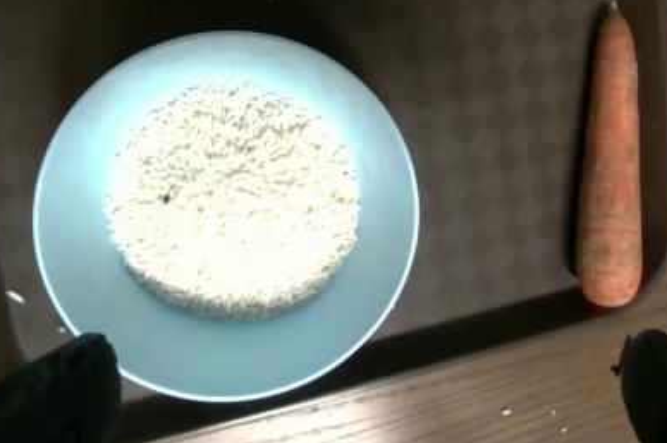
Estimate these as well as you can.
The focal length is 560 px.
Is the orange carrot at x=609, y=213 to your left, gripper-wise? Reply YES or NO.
NO.
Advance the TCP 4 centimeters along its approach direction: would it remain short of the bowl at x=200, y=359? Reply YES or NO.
YES.
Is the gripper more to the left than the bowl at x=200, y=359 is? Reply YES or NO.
NO.
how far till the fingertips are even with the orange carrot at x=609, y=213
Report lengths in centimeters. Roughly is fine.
13
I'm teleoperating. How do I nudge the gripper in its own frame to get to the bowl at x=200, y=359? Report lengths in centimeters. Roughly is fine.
6 left, 7 down and 7 forward
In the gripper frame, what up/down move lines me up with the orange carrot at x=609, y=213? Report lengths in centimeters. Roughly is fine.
5 down
